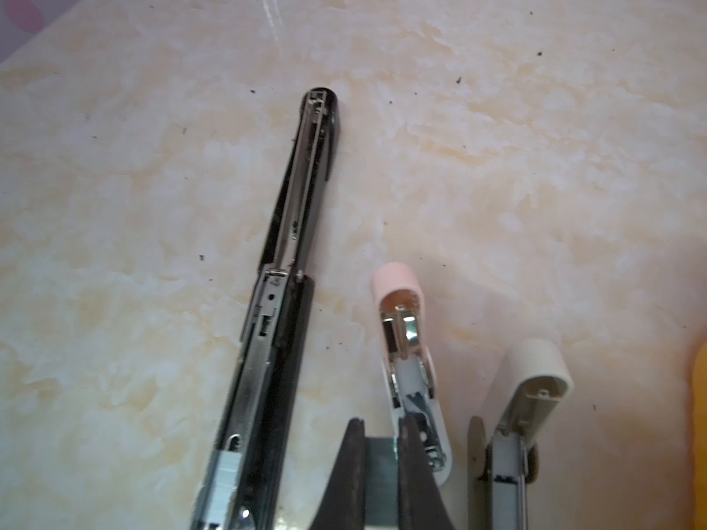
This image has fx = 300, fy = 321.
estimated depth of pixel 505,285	18.8 cm.
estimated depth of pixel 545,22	27.4 cm.
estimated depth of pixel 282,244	18.9 cm.
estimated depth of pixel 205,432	18.0 cm.
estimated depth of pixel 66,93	30.3 cm.
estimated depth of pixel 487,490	13.9 cm.
